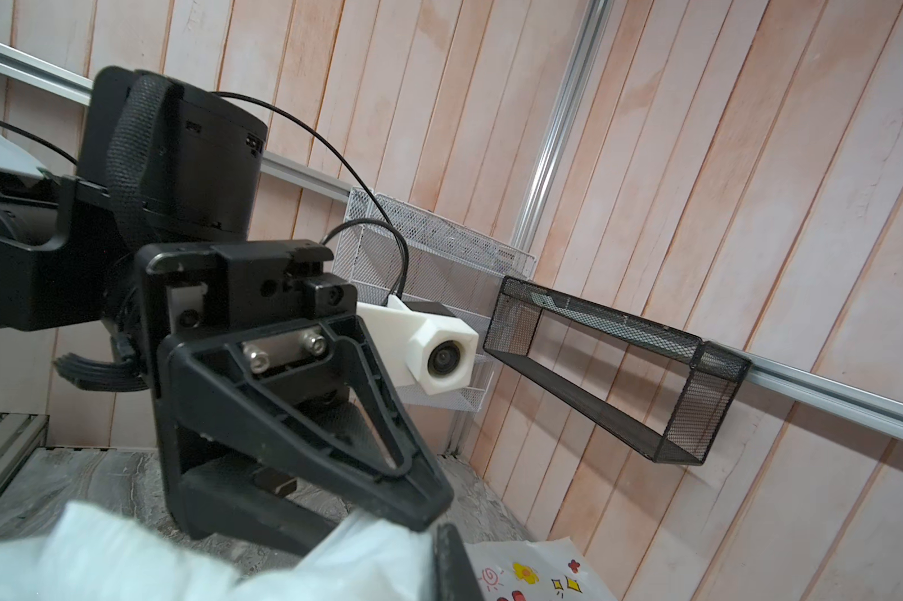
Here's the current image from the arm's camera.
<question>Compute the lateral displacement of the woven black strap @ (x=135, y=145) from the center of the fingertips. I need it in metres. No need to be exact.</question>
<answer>Left: 0.12 metres.</answer>
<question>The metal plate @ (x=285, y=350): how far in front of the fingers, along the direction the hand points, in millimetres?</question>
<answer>53 millimetres.</answer>
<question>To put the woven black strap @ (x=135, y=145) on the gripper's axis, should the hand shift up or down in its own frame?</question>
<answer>Up.</answer>
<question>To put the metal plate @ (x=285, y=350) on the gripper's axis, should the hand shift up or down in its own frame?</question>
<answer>Up.</answer>
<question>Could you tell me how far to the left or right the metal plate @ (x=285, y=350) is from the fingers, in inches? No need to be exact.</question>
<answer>Left: 2 inches.</answer>
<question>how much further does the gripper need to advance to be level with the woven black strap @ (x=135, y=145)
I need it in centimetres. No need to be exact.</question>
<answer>10 centimetres.</answer>
